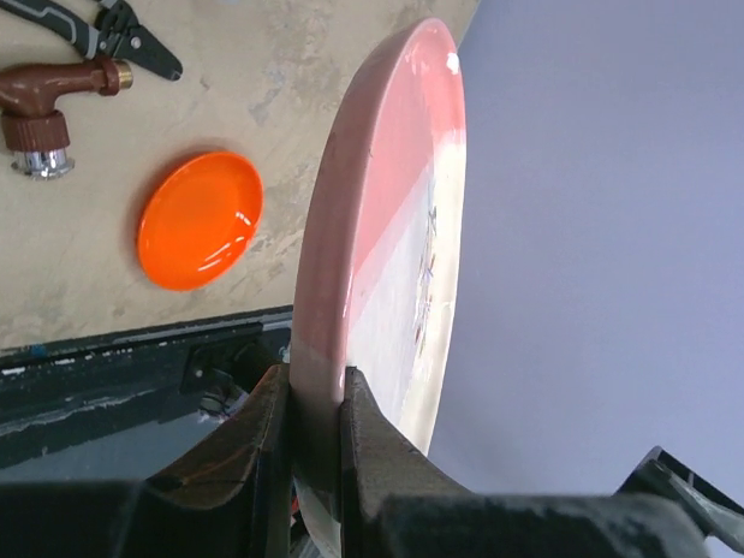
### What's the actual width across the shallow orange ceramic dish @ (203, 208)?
~5.9 in

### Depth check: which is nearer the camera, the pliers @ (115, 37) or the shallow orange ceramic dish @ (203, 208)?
the pliers

